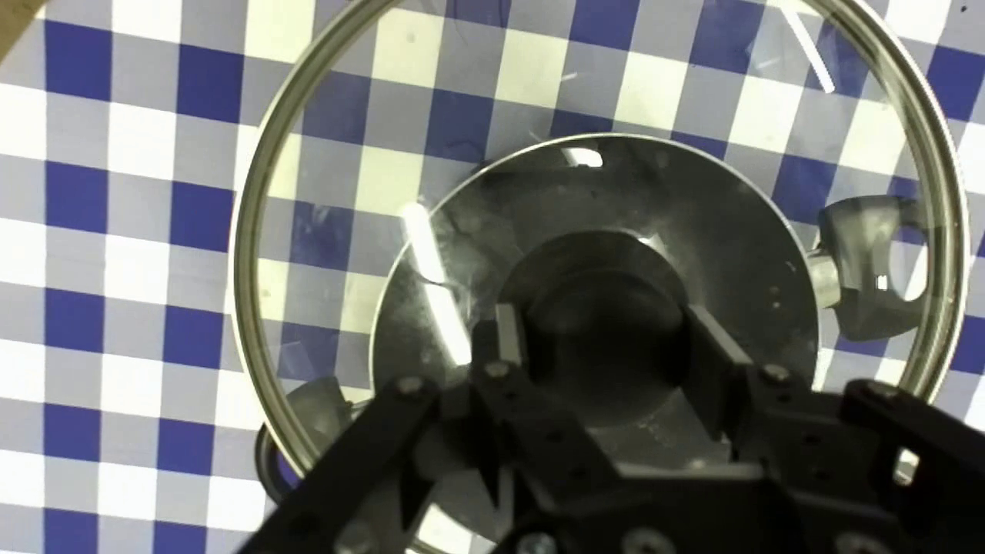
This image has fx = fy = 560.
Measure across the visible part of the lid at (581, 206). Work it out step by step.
Real size ≈ 24.7 cm
Opposite edges: (232, 248), (954, 163)
Size in pixels = sqrt((954 - 232)^2 + (248 - 163)^2) = 727 px
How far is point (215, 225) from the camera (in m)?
0.383
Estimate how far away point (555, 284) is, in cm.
15.9
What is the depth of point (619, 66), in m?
0.373
